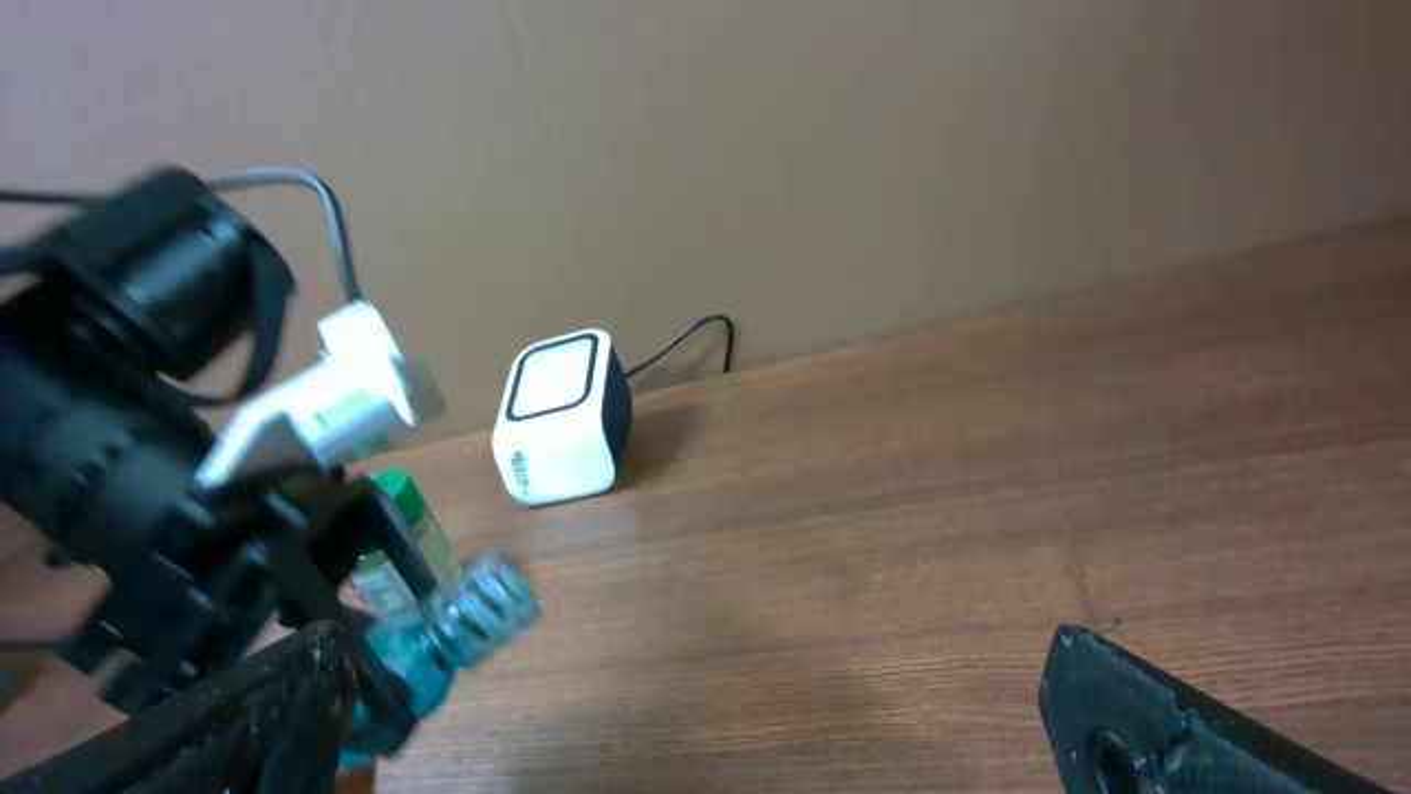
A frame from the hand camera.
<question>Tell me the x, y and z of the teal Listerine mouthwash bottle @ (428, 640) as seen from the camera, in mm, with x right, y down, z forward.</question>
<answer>[-88, 80, 233]</answer>
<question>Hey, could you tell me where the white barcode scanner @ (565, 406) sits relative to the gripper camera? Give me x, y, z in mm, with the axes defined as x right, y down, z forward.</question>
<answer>[-97, 9, 524]</answer>
